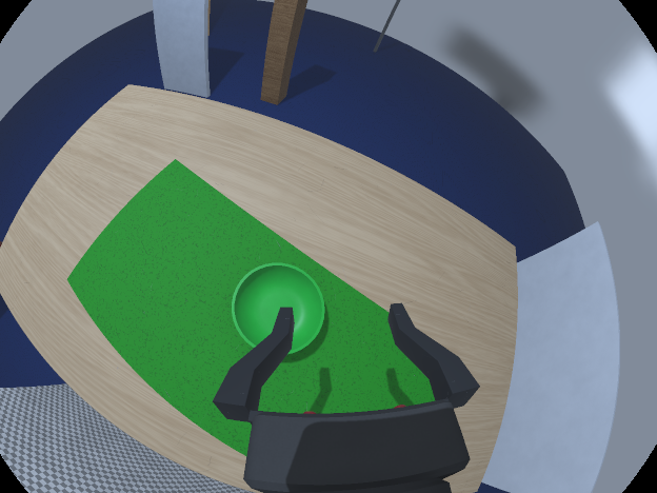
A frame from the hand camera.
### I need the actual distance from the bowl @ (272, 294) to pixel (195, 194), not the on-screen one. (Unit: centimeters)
~16.9 cm

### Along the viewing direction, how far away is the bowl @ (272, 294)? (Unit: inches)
~10.1 in

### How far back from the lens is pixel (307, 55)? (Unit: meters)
~1.729 m

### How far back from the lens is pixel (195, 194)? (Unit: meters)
~0.278 m

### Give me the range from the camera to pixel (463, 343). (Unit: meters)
~0.300 m

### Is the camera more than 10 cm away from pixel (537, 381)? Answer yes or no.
yes

